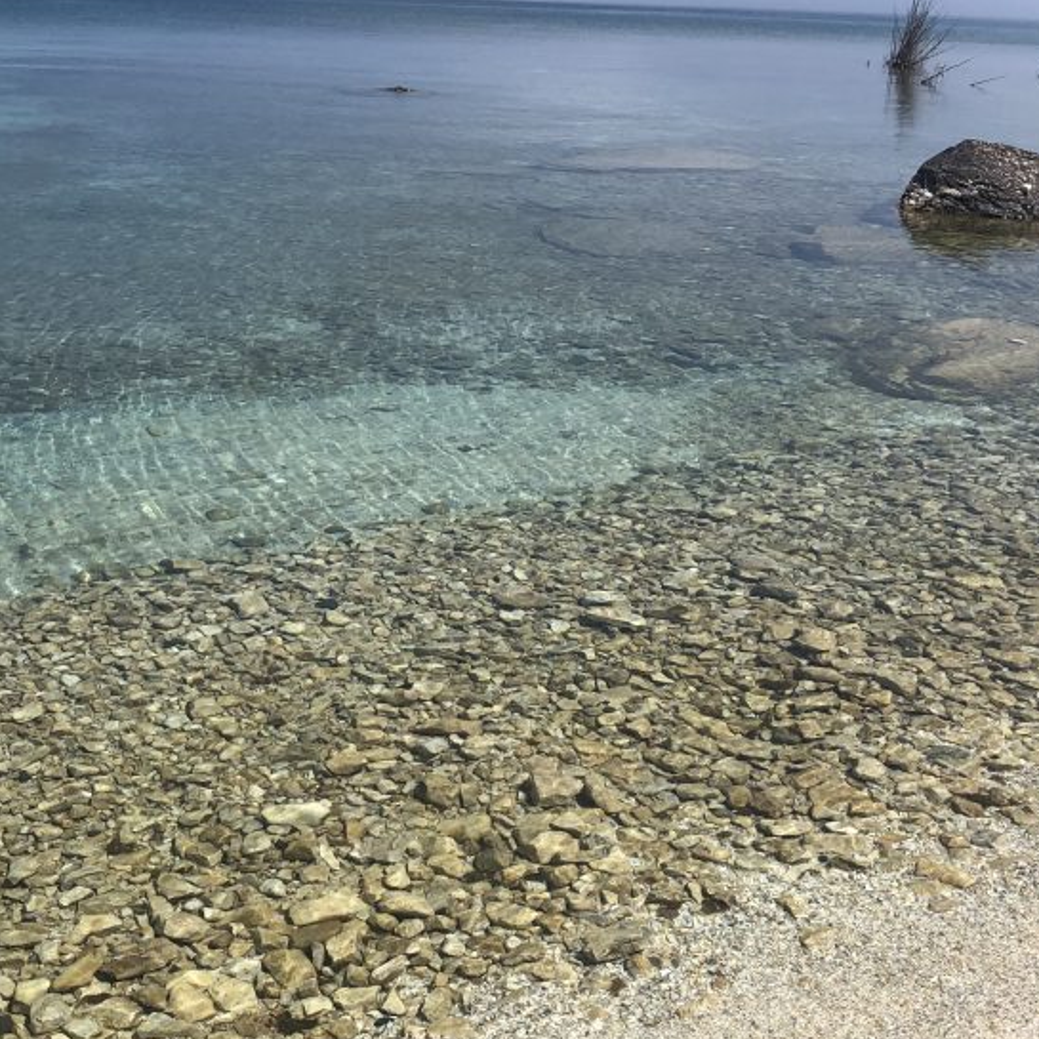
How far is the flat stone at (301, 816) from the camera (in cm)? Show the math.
Edges: (261, 817), (330, 812)
Real size ≈ 30.4 cm
Size in pixels = √((330 - 261)² + (817 - 812)²) = 69 px
Focal length ≈ 1250 px
Distance from the camera = focal length · real size / size in pixels = 1250 · 30.4 / 69 = 550.7 cm
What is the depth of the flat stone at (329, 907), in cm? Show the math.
Edges: (288, 914), (366, 905)
Real size ≈ 30.7 cm
Size in pixels = √((366 - 288)² + (914 - 905)²) = 79 px
Distance from the camera = focal length · real size / size in pixels = 1250 · 30.7 / 79 = 485.8 cm
